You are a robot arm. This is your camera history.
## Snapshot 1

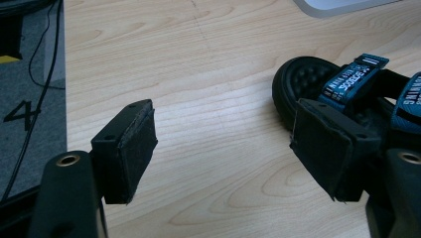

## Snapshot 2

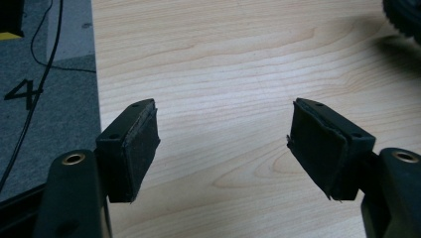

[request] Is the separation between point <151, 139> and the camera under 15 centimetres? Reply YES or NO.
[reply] YES
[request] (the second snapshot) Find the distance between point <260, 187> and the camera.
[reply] Somewhere near 15.4 centimetres.
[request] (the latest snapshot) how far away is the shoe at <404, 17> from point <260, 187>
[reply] Roughly 19.3 centimetres in a straight line.
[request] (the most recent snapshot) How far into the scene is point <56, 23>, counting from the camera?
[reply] Maybe 108.0 centimetres.
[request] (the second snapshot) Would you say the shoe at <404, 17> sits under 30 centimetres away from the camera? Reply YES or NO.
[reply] YES
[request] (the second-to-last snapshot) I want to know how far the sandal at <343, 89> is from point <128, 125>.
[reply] Close to 14.0 centimetres.
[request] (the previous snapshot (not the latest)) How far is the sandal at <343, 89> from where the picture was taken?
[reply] 14.7 centimetres from the camera.
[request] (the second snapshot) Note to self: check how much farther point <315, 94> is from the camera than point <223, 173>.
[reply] Approximately 3.7 centimetres.
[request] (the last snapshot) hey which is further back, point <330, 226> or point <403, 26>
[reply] The more distant is point <403, 26>.
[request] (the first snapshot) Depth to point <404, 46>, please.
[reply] Around 26.4 centimetres.
